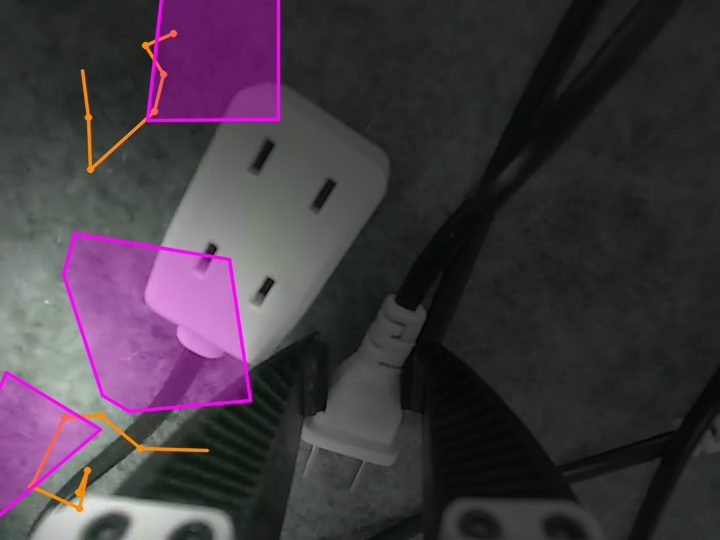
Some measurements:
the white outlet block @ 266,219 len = 49 millimetres
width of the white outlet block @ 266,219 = 30 millimetres
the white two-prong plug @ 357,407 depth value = 113 millimetres
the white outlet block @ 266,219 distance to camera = 88 millimetres
